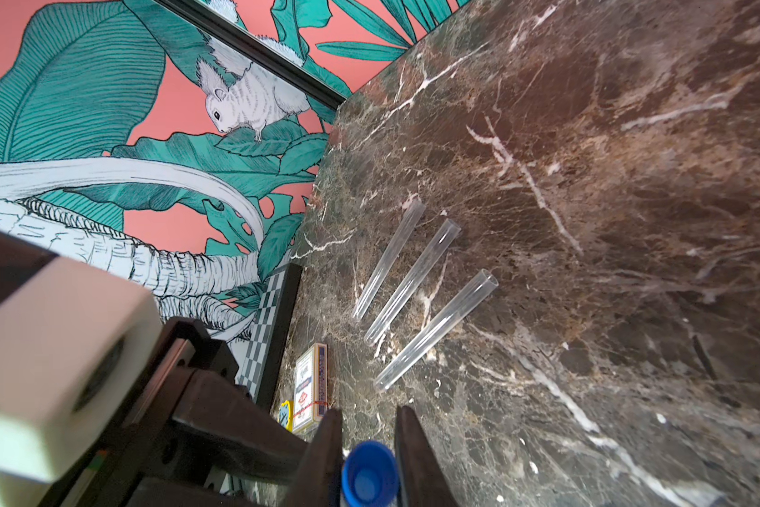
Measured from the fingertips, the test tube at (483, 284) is 151 millimeters away.
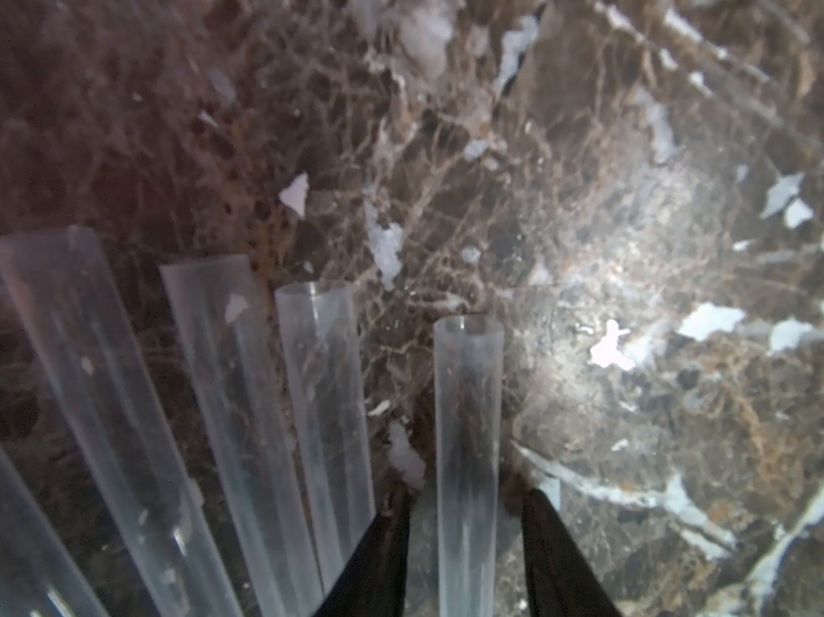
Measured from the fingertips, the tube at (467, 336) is 46 millimeters away.
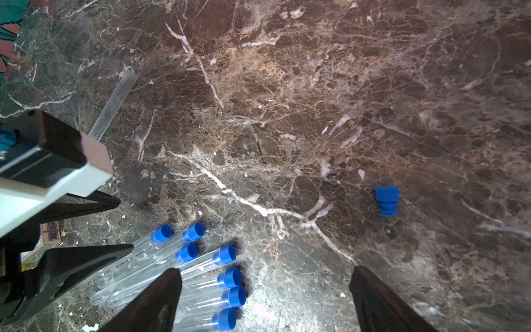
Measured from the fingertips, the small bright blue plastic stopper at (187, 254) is 128 millimeters away.
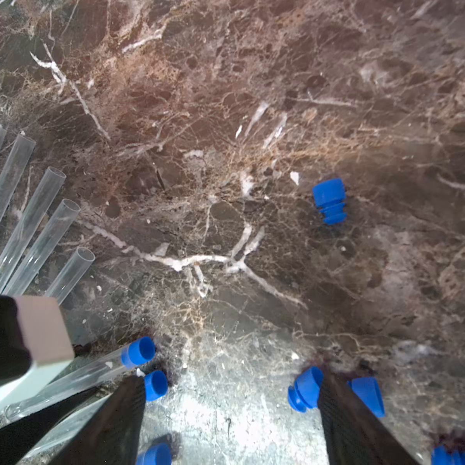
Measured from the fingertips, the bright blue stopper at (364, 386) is 69 millimeters away.
